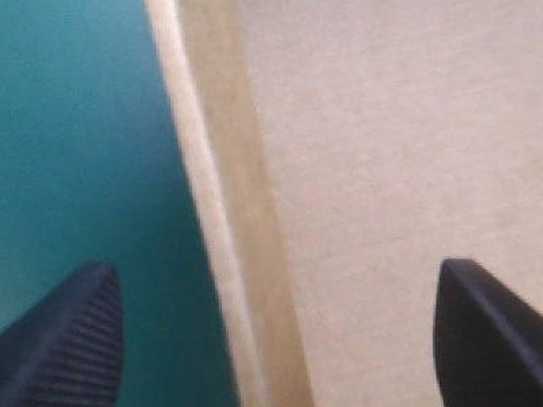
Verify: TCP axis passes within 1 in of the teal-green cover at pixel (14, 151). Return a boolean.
False

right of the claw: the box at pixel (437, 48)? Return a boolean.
True

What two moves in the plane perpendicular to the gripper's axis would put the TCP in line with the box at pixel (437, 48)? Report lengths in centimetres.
In the end effector's frame, pointing the fingers straight at the box at pixel (437, 48) calls for a shift of 4.5 cm right and 2.6 cm up.

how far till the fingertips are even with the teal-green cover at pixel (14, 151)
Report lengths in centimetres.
In the pointing direction, the distance still to close between the jaws and the teal-green cover at pixel (14, 151) is 7.3 cm.

